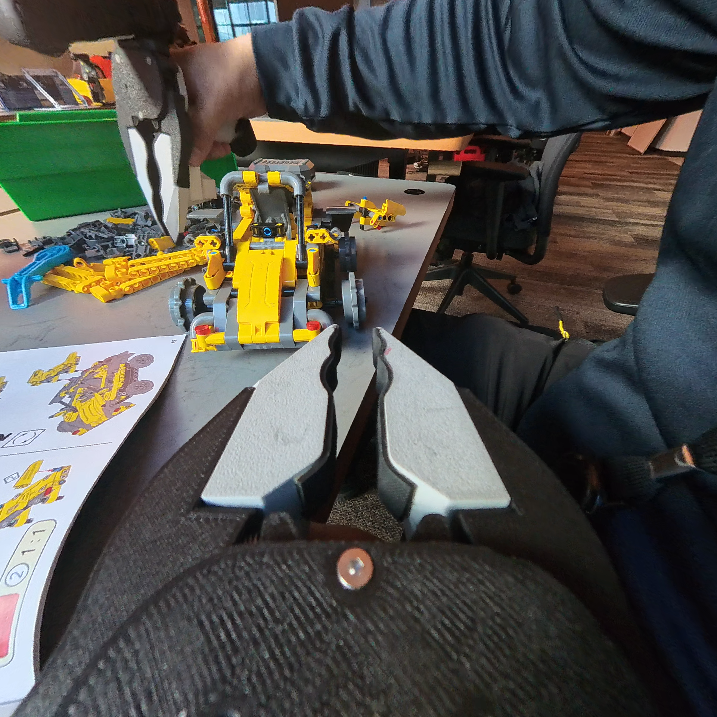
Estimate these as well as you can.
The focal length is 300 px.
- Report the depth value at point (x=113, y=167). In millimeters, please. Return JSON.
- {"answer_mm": 406}
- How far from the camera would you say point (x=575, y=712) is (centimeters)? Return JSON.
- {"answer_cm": 3.7}
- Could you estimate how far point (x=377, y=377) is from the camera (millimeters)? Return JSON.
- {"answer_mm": 111}
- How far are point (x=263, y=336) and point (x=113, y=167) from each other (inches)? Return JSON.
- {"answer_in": 17.1}
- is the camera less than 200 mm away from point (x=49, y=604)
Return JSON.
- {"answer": true}
